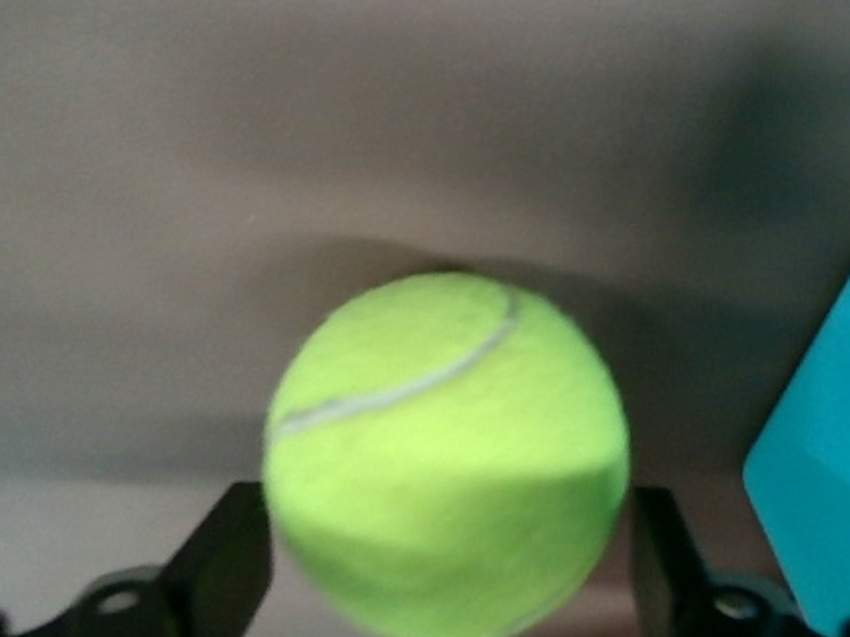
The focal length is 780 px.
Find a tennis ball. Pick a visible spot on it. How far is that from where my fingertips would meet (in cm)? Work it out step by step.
Where the fingertips would meet: at (457, 516), depth: about 16.4 cm
Tennis ball: at (447, 452), depth: about 11.8 cm
Forward = object depth - fingertip depth = 11.8 - 16.4 = -4.6 cm
Right of the fingertips: about 0.2 cm
Down from the fingertips: about -2.7 cm
Distance = sqrt(forward^2 + right^2 + down^2) = sqrt((-4.6)^2 + 0.2^2 + (-2.7)^2) = 5.3 cm
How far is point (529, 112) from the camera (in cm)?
14.5
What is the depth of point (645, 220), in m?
0.158
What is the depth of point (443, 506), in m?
0.118
